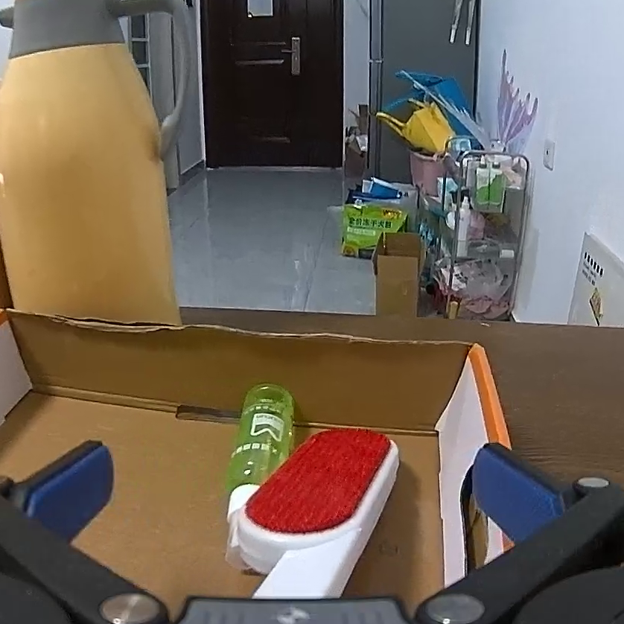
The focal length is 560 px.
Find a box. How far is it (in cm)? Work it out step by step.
Location: (398, 258)
Opposite edges: (374, 274), (420, 274)
Size in the image = 420 - 374 = 46 px
Actual size ≈ 17.0 cm
Distance from the camera = focal length × actual size / size in the image = 560 × 17.0 / 46 = 207.0 cm
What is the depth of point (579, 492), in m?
0.088
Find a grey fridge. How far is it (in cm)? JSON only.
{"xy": [411, 2], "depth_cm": 242.4}
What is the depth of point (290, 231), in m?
3.237
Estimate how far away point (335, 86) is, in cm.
413.7
